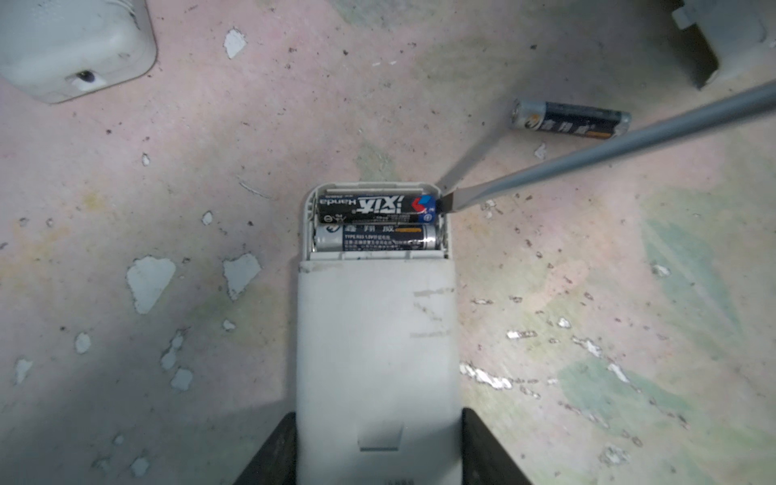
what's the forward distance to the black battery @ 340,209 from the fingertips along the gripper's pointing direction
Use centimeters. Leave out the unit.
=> 3.3
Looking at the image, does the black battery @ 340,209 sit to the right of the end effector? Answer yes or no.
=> No
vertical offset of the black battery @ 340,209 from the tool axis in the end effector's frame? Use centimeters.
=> 6.1 up
